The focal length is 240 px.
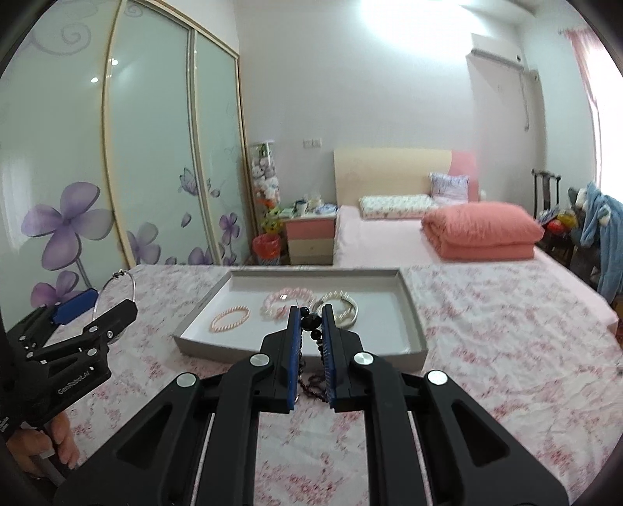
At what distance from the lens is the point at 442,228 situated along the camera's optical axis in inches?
45.01

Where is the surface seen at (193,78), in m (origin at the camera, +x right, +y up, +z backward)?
(-0.838, 1.242, -1.225)

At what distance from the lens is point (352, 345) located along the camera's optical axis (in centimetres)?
8.8

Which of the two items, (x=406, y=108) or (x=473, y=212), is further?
(x=406, y=108)

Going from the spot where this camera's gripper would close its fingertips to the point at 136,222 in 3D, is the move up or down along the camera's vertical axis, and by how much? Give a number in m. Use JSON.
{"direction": "up", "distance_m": 0.188}

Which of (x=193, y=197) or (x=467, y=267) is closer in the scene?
(x=467, y=267)

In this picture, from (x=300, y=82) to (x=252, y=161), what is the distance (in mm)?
940

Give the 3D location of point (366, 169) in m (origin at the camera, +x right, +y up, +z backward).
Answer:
(0.518, 0.769, -2.100)

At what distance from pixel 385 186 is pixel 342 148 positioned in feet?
1.777

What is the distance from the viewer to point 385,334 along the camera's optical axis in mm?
301

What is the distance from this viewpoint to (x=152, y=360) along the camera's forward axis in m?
0.268

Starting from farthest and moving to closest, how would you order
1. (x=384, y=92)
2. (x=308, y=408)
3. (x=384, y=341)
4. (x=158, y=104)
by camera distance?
(x=384, y=92)
(x=158, y=104)
(x=384, y=341)
(x=308, y=408)

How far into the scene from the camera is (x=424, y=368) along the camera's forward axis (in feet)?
0.776

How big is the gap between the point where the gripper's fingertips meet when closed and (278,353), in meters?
0.047

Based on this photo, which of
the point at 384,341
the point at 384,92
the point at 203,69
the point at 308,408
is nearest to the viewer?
the point at 308,408

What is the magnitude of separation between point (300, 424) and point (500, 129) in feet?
9.756

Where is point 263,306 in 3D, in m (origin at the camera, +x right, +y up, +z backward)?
(-0.081, -0.090, -0.394)

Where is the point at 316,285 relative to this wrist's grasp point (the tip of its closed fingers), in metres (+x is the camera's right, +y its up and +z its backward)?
(0.008, -0.022, -0.297)

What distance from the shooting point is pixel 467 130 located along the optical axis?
182.4 centimetres

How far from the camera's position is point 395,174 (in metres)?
2.072

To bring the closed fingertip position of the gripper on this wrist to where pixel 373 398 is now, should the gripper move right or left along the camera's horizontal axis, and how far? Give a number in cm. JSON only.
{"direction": "right", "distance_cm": 1.7}

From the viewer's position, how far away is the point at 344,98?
1.931 meters

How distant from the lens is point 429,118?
1863mm

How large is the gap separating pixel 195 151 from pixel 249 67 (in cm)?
130.8

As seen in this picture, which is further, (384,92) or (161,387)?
(384,92)

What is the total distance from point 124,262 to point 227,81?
74.38 inches

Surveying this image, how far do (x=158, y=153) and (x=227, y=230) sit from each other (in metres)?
0.926
